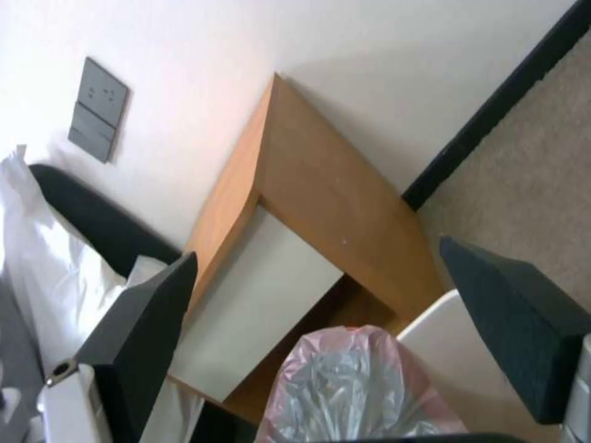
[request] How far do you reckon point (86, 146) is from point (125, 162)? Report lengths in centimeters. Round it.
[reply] 9 centimeters
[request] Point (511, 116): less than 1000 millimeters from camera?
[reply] yes
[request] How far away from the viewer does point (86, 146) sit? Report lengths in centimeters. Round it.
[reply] 70 centimeters
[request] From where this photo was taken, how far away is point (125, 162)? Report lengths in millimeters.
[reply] 726 millimeters
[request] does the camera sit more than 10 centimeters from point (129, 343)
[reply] no
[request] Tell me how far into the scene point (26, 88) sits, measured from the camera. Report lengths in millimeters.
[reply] 646 millimeters
